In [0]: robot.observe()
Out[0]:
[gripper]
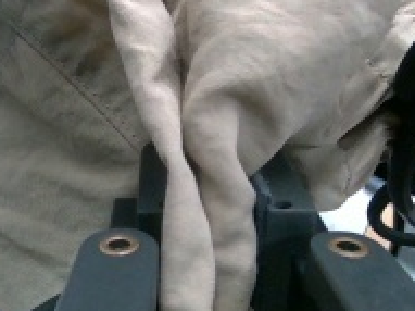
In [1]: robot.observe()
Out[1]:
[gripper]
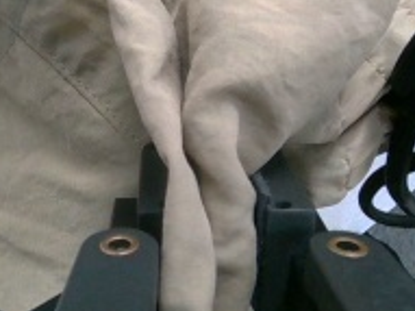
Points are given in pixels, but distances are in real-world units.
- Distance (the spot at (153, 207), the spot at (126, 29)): 3.8cm
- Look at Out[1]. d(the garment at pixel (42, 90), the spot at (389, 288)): 9.9cm
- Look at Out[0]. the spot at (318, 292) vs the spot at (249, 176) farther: the spot at (249, 176)
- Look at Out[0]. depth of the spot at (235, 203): 8.7cm
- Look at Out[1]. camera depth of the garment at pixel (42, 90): 12.7cm
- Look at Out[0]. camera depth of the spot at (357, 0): 9.6cm
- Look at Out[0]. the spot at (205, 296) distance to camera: 7.6cm
